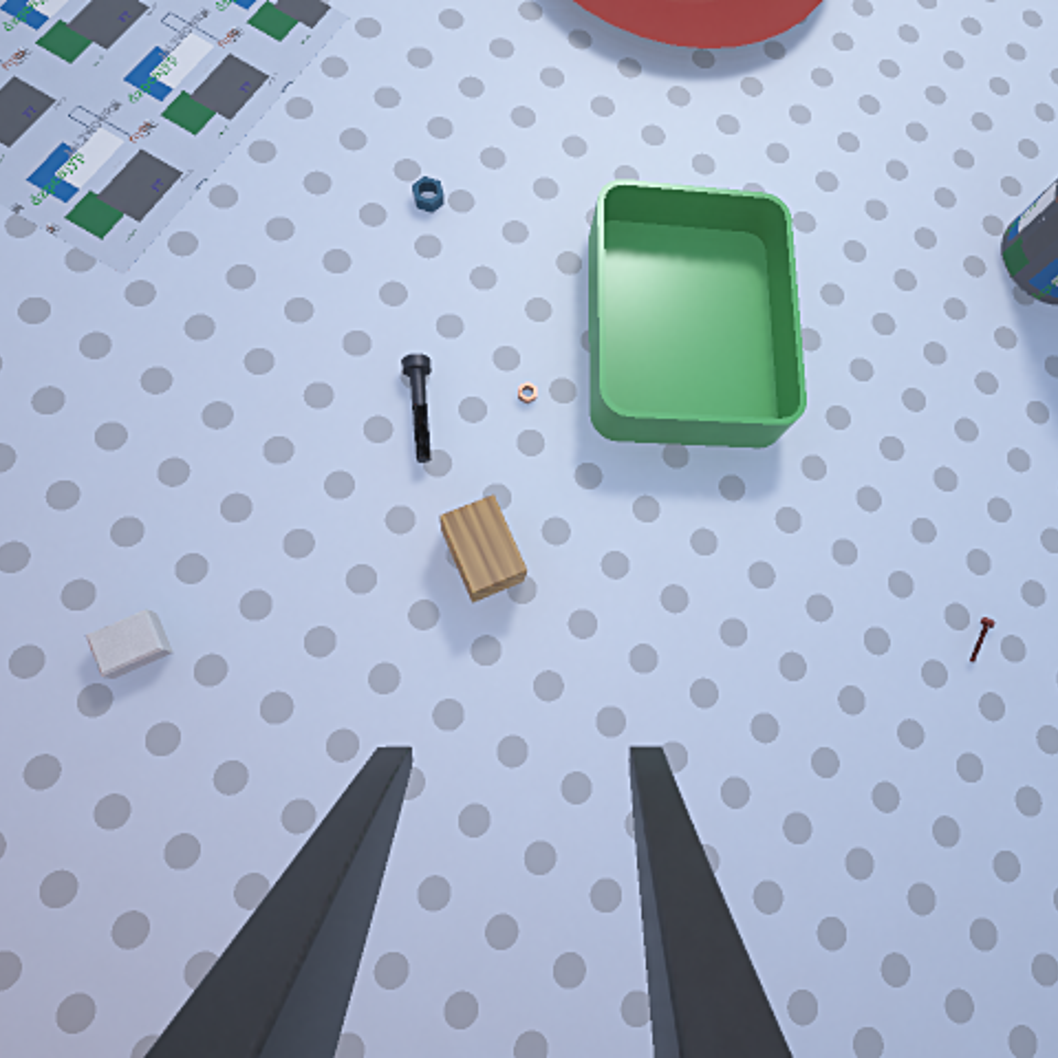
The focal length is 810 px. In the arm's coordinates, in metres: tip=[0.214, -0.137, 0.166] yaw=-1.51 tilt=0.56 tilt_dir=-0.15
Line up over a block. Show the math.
Block: pixel (483, 547)
Going straight down, the gripper lands at: (486, 748)
Gap right in the picture ≈ -0.004 m
Gap up in the picture ≈ 0.092 m
Picture right, in the arm's axes = (cos(yaw), sin(yaw)) = (cos(-1.51), sin(-1.51)) = (0.061, -0.998)
Picture up, in the arm's axes = (-sin(yaw), cos(yaw)) = (0.998, 0.061)
Move = gap right × picture right + gap up × picture up = -0.004 × (0.061, -0.998) + 0.092 × (0.998, 0.061) = (0.092, 0.010) m
Target = tip + move = (0.214, -0.137) + (0.092, 0.010) = (0.306, -0.127) m
Distance to move = √(0.092² + 0.010²) = 0.093 m
Lined up already (within 0.02 m)? 0.093 ≥ 0.02, so no
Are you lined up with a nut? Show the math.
Nut: pixel (428, 186)
Going straight down, the gripper lands at: (486, 748)
Gap right in the picture ≈ -0.041 m
Gap up in the picture ≈ 0.308 m
Picture right, in the arm's axes = (cos(yaw), sin(yaw)) = (cos(-1.51), sin(-1.51)) = (0.061, -0.998)
Picture up, in the arm's axes = (-sin(yaw), cos(yaw)) = (0.998, 0.061)
Move = gap right × picture right + gap up × picture up = -0.041 × (0.061, -0.998) + 0.308 × (0.998, 0.061) = (0.305, 0.060) m
Target = tip + move = (0.214, -0.137) + (0.305, 0.060) = (0.519, -0.077) m
Distance to move = √(0.305² + 0.060²) = 0.311 m
Lined up (within 0.02 m)? 0.311 ≥ 0.02, so no
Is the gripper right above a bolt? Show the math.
Bolt: pixel (419, 402)
Going straight down, the gripper lands at: (486, 748)
Gap right in the picture ≈ -0.040 m
Gap up in the picture ≈ 0.173 m
Picture right, in the arm's axes = (cos(yaw), sin(yaw)) = (cos(-1.51), sin(-1.51)) = (0.061, -0.998)
Picture up, in the arm's axes = (-sin(yaw), cos(yaw)) = (0.998, 0.061)
Move = gap right × picture right + gap up × picture up = -0.040 × (0.061, -0.998) + 0.173 × (0.998, 0.061) = (0.170, 0.050) m
Target = tip + move = (0.214, -0.137) + (0.170, 0.050) = (0.384, -0.087) m
Distance to move = √(0.170² + 0.050²) = 0.177 m
Lined up (within 0.02 m)? 0.177 ≥ 0.02, so no
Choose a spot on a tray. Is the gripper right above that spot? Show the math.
Tray: pixel (693, 316)
Going straight down, the gripper lands at: (486, 748)
Gap right in the picture ≈ 0.112 m
Gap up in the picture ≈ 0.240 m
Picture right, in the arm's axes = (cos(yaw), sin(yaw)) = (cos(-1.51), sin(-1.51)) = (0.061, -0.998)
Picture up, in the arm's axes = (-sin(yaw), cos(yaw)) = (0.998, 0.061)
Move = gap right × picture right + gap up × picture up = 0.112 × (0.061, -0.998) + 0.240 × (0.998, 0.061) = (0.246, -0.097) m
Target = tip + move = (0.214, -0.137) + (0.246, -0.097) = (0.460, -0.234) m
Distance to move = √(0.246² + (-0.097)²) = 0.264 m
Lined up (within 0.02 m)? 0.264 ≥ 0.02, so no
